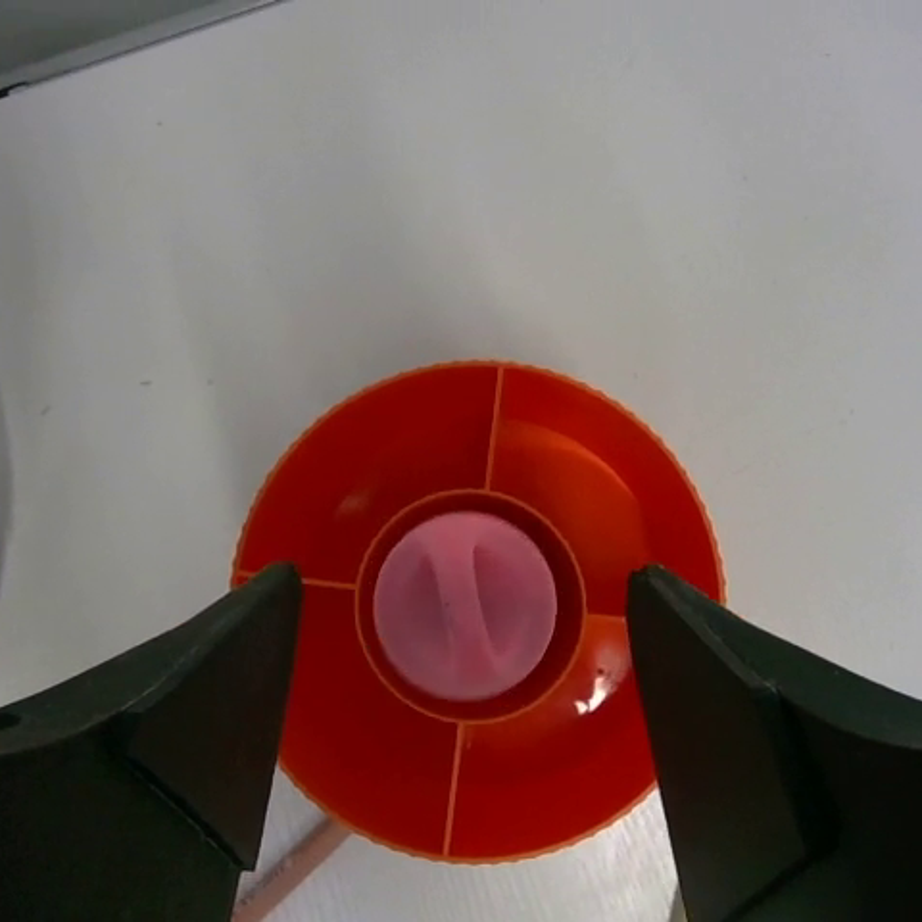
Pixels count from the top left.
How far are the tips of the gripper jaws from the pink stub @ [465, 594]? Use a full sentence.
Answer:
The straight-line distance between the gripper tips and the pink stub @ [465, 594] is 23 millimetres.
